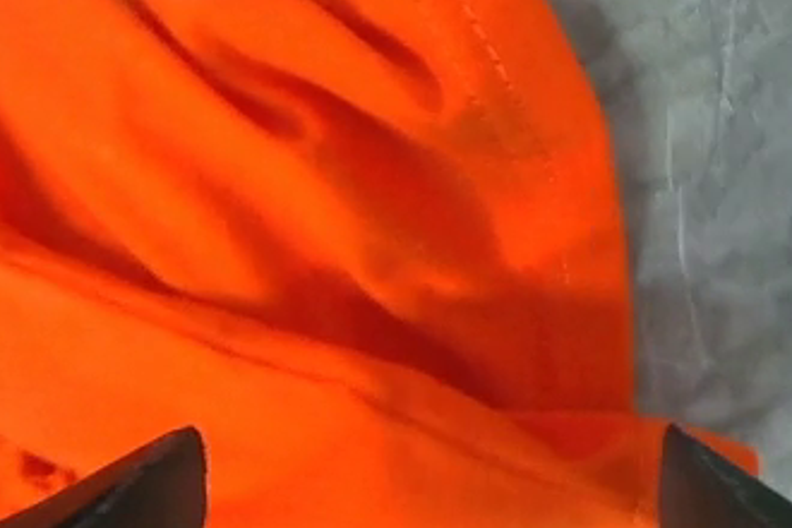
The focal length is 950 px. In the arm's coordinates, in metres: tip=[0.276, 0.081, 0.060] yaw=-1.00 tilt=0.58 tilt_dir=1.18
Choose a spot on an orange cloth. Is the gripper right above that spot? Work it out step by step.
Orange cloth: pixel (22, 214)
Going straight down, the gripper lands at: (476, 394)
Error right in the picture ~ -0.102 m
Error up in the picture ~ 0.021 m
Picture right, in the arm's axes = (cos(yaw), sin(yaw)) = (cos(-1.00), sin(-1.00)) = (0.540, -0.841)
Picture up, in the arm's axes = (-sin(yaw), cos(yaw)) = (0.841, 0.540)
Move = error right * picture right + error up * picture up = -0.102 * (0.540, -0.841) + 0.021 * (0.841, 0.540) = (-0.037, 0.097) m
New position = tip + move = (0.276, 0.081) + (-0.037, 0.097) = (0.239, 0.178) m
Distance to move = sqrt((-0.037)**2 + 0.097**2) = 0.104 m
Lined up (within 0.02 m)? 0.104 >= 0.02, so no
